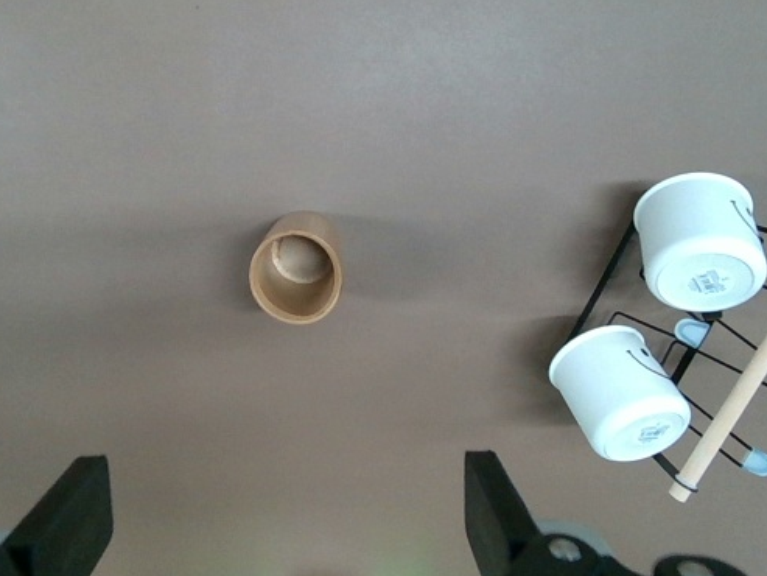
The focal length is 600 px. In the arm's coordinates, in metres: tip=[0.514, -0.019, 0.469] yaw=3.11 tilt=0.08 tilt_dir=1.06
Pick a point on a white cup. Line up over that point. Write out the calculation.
White cup: pixel (629, 410)
Going straight down, the gripper lands at: (331, 217)
Error right in the picture ≈ 0.248 m
Error up in the picture ≈ -0.139 m
Picture right, in the arm's axes = (cos(yaw), sin(yaw)) = (cos(3.11), sin(3.11)) = (-1.000, 0.032)
Picture up, in the arm's axes = (-sin(yaw), cos(yaw)) = (-0.032, -1.000)
Move = error right × picture right + error up × picture up = 0.248 × (-1.000, 0.032) + (-0.139) × (-0.032, -1.000) = (-0.244, 0.147) m
Goal = tip + move = (0.514, -0.019) + (-0.244, 0.147) = (0.270, 0.128) m
Length of the move = √((-0.244)² + 0.147²) = 0.285 m
Lined up already (within 0.02 m)? 0.285 ≥ 0.02, so no
